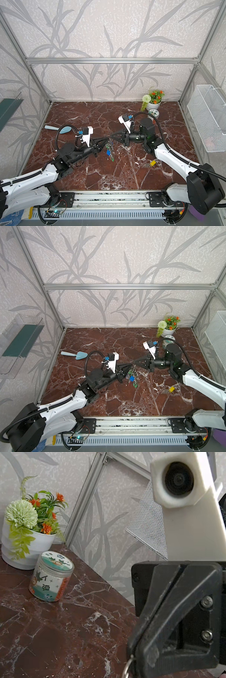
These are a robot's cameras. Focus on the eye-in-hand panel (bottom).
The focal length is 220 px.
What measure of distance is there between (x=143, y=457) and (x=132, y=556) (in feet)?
1.04

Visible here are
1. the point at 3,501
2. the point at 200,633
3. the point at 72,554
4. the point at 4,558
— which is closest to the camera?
the point at 200,633

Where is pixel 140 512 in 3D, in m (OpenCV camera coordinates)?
(0.093, -0.154, 0.693)

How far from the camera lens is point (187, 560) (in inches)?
6.58

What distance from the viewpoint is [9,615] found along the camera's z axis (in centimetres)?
44.9

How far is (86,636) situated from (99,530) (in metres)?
0.45

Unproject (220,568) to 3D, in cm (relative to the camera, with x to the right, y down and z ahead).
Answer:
(7.3, 0.3, 14.0)

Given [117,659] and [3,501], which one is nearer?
[117,659]

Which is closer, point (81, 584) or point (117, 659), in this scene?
point (117, 659)

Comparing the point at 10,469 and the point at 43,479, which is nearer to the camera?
the point at 10,469

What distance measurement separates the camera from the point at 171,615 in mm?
114

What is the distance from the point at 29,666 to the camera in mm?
375

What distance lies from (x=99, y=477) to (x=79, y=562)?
0.31 metres

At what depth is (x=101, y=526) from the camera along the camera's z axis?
852 millimetres

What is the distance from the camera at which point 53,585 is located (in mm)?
520

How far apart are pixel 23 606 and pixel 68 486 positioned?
46.2 cm

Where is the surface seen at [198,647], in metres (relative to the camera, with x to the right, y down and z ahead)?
(0.058, 0.052, 0.139)

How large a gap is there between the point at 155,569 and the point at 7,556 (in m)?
0.51

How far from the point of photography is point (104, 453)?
789 millimetres

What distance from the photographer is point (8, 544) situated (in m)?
0.56

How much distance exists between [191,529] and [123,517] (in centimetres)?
66.3

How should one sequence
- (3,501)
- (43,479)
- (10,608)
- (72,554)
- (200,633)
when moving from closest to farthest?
1. (200,633)
2. (10,608)
3. (3,501)
4. (43,479)
5. (72,554)

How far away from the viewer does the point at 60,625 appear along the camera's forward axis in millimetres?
492
